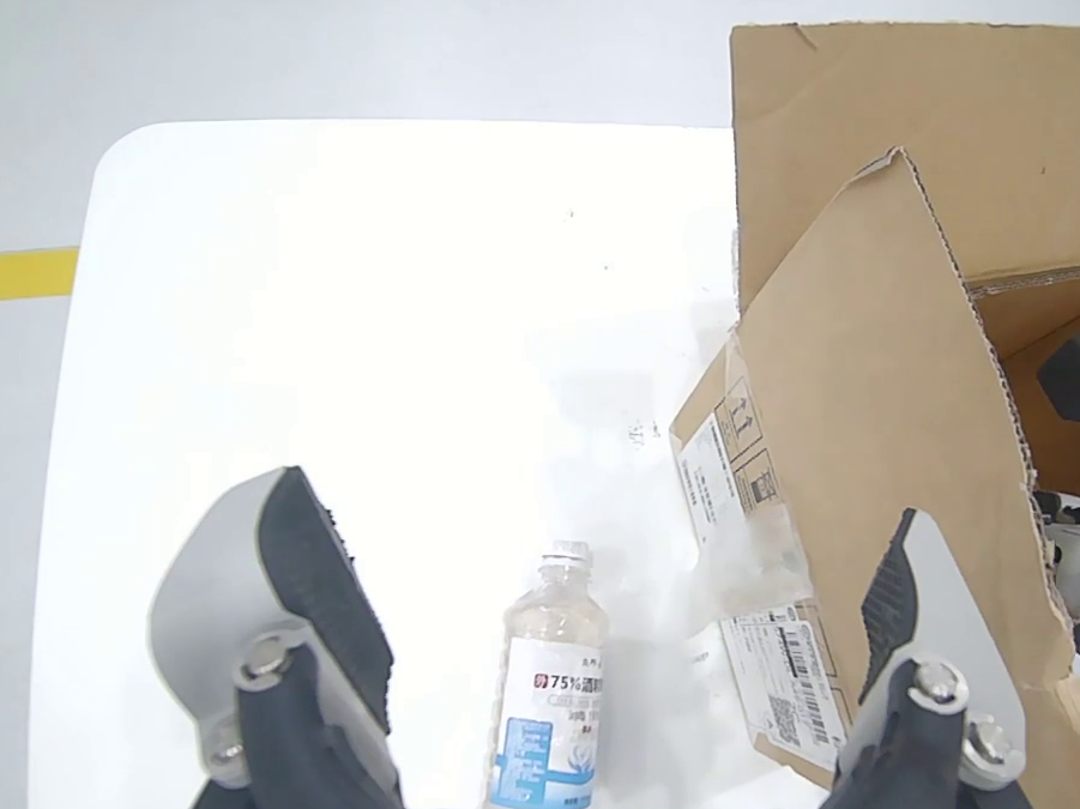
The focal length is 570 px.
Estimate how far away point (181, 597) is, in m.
0.08
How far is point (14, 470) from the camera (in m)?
0.38
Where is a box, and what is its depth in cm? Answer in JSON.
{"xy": [870, 382], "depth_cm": 20.4}
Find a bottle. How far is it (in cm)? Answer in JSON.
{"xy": [541, 773], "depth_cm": 32.5}
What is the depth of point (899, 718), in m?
0.08
